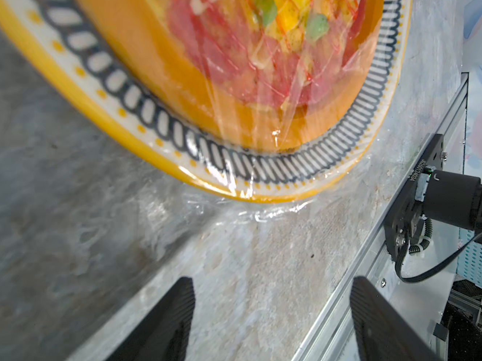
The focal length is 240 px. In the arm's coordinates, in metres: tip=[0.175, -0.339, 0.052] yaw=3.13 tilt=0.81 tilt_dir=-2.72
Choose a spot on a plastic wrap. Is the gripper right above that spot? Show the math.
Plastic wrap: at (236, 16)
Spot straight below the gripper: (222, 245)
Gap right in the picture ~ 0.006 m
Gap up in the picture ~ 0.100 m
Picture right, in the arm's axes = (cos(yaw), sin(yaw)) = (cos(3.13), sin(3.13)) = (-1.000, 0.012)
Picture up, in the arm's axes = (-sin(yaw), cos(yaw)) = (-0.012, -1.000)
Move = gap right * picture right + gap up * picture up = 0.006 * (-1.000, 0.012) + 0.100 * (-0.012, -1.000) = (-0.007, -0.100) m
Target = tip + move = (0.175, -0.339) + (-0.007, -0.100) = (0.168, -0.439) m
Distance to move = sqrt((-0.007)**2 + (-0.100)**2) = 0.100 m
Lined up (within 0.02 m)? 0.100 >= 0.02, so no
